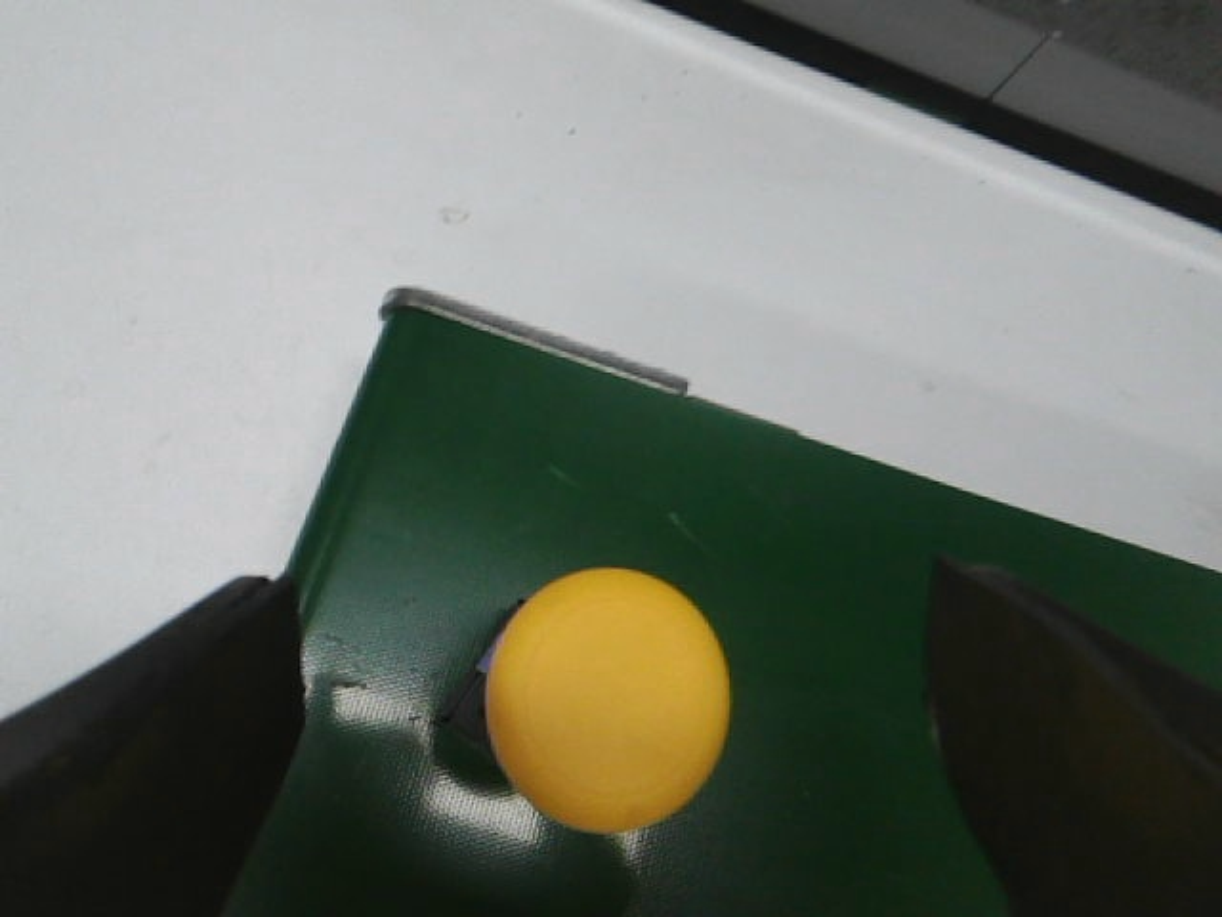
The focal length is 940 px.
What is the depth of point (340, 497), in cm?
21.7
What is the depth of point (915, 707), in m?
0.231
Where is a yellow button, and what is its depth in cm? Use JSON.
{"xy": [608, 679], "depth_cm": 13.6}
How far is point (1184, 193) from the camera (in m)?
0.397
